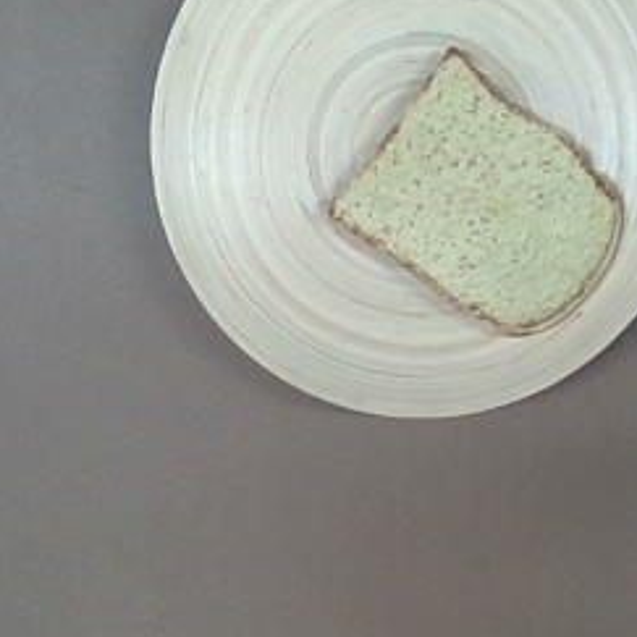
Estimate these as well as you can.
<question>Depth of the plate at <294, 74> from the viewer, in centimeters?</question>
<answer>The camera is 57.6 cm from the plate at <294, 74>.</answer>
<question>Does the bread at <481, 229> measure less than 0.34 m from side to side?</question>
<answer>Yep.</answer>
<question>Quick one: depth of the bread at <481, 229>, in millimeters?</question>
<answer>Maybe 568 mm.</answer>
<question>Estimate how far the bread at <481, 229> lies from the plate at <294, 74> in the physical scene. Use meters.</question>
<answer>My estimate is 0.138 m.</answer>
